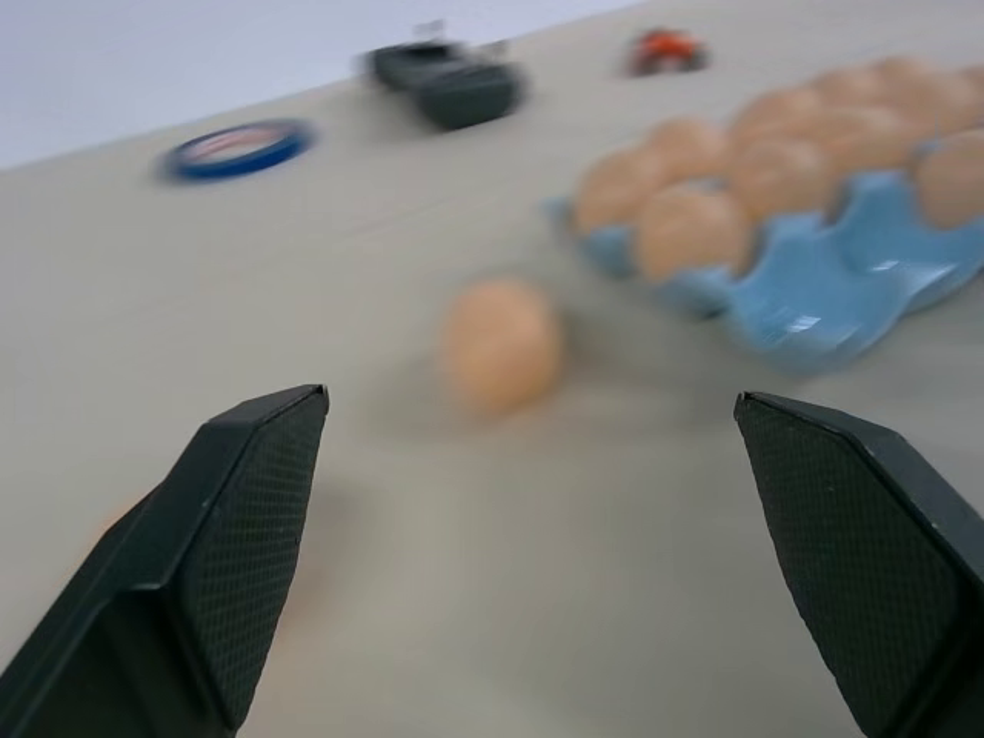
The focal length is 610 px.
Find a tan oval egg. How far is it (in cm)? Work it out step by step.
Location: (503, 337)
Endpoints: (503, 280), (503, 412)
Apparent size = 412 - 280 = 132 px
Physical size ~ 4.4 cm
Distance = focal length * physical size / apparent size = 610 * 4.4 / 132 = 20.3 cm
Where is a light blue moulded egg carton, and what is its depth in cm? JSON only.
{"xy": [827, 288], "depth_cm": 19.7}
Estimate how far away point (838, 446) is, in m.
0.074
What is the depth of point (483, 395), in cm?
19.0
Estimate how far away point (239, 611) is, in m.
0.067
